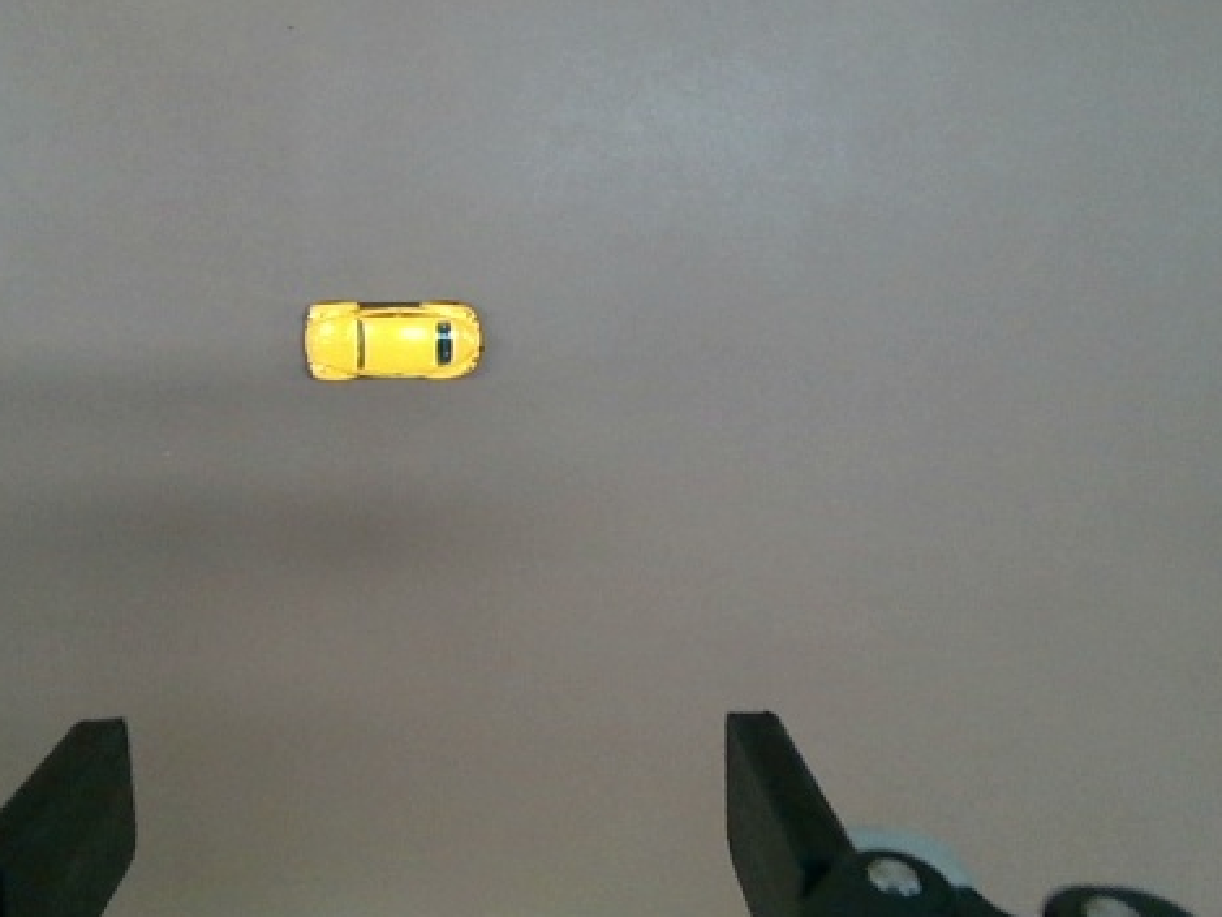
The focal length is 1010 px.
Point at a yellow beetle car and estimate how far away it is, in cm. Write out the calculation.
Location: (355, 339)
Endpoints: (306, 339), (480, 339)
Apparent span = 480 - 306 = 174 px
Physical span ≈ 10.3 cm
Distance from the camera = focal length · physical span / apparent span = 1010 · 10.3 / 174 = 59.8 cm
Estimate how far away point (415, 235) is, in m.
0.621
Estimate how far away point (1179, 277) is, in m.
0.614
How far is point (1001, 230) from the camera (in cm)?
61.3
